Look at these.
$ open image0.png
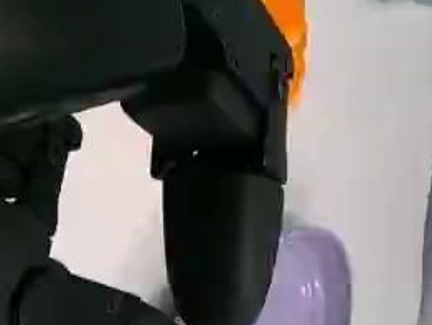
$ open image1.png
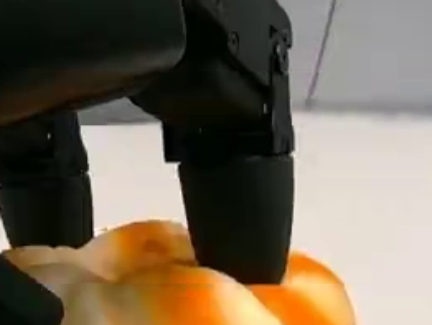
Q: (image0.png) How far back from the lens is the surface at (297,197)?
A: about 0.357 meters
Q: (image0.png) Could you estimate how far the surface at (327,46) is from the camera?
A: about 0.344 meters
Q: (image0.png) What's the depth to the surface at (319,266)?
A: about 0.379 meters
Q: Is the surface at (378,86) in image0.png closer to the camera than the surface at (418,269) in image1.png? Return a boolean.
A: false
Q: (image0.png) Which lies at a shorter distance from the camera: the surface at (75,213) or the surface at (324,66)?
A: the surface at (75,213)
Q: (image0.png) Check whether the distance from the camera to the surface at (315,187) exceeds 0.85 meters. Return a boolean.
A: false
